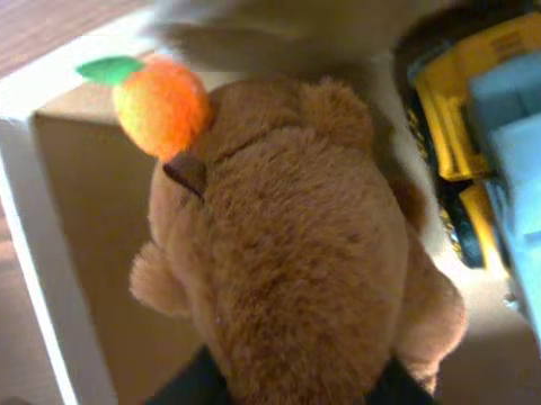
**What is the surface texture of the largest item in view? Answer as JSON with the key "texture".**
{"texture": "furry"}

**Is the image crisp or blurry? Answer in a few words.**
Somewhat blurry

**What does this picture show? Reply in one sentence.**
A brown plush toy with an orange, fruit-like ball and a green leaf on its head lies in a box next to a yellow, black and light blue object.

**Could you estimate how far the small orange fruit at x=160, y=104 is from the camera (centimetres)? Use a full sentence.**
The camera is separated from the small orange fruit at x=160, y=104 by 8.5 cm.

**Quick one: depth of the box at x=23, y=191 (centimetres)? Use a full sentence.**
The camera's distance to the box at x=23, y=191 comes out to 10.5 cm.

